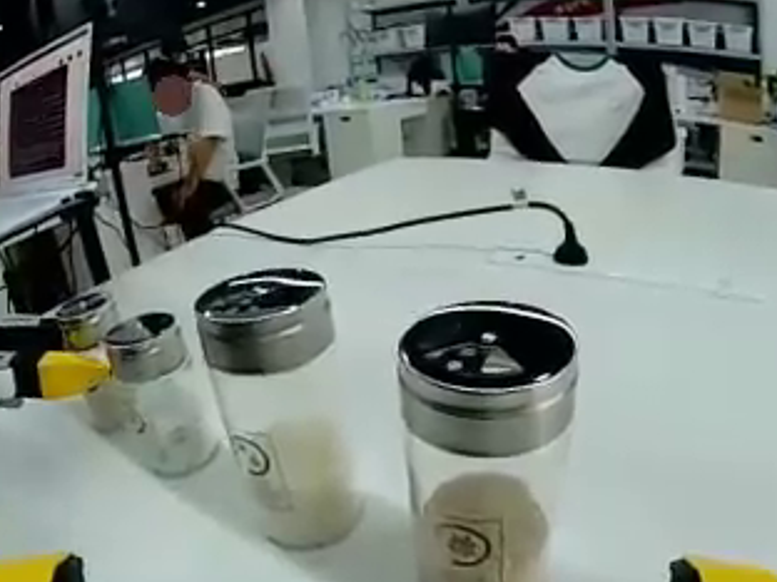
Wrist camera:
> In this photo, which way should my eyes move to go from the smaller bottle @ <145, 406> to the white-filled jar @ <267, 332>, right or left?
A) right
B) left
A) right
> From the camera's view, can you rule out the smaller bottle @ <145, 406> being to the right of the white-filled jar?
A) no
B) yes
B) yes
